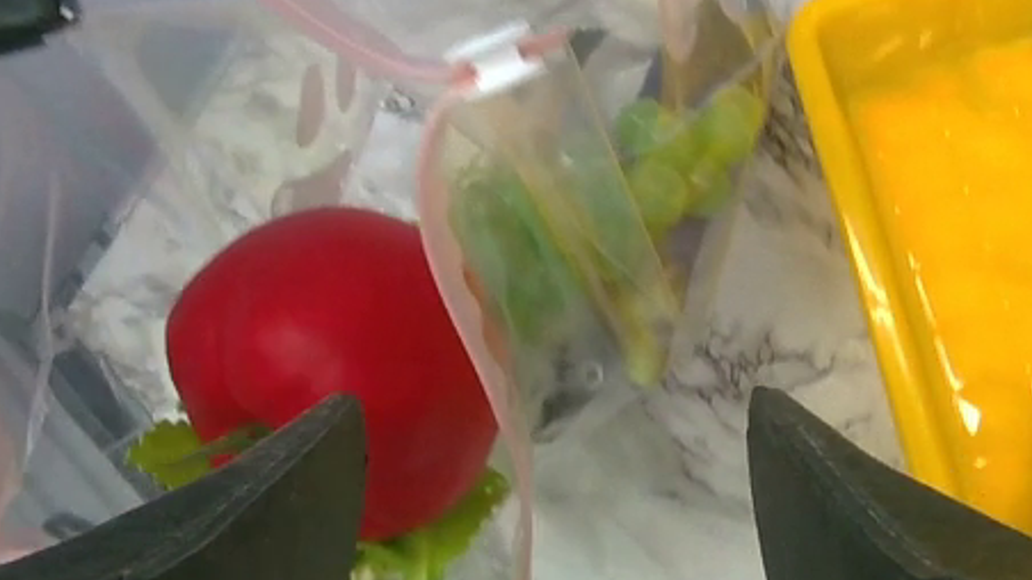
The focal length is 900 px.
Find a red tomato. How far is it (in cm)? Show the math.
Pixel: (318, 307)
Edges: (199, 433), (453, 330)
Size in pixels = sqrt((453 - 199)^2 + (433 - 330)^2) = 274 px
Physical size ≈ 6.0 cm
Depth = focal length * physical size / size in pixels = 900 * 6.0 / 274 = 19.7 cm
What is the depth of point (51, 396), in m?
0.524
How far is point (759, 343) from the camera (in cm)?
37.5
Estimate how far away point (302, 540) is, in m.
0.114
